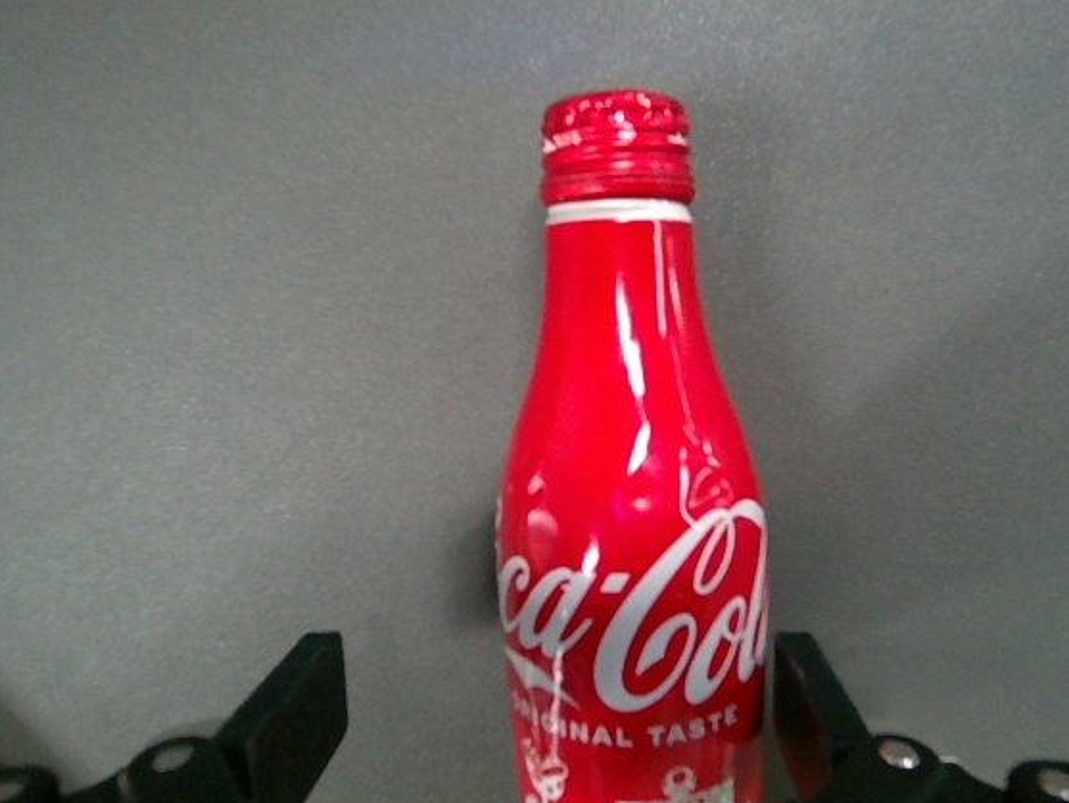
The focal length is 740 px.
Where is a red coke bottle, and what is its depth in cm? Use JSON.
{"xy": [630, 546], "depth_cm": 12.1}
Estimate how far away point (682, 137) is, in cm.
13.7
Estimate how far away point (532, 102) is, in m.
0.162
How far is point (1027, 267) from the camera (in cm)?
16.3
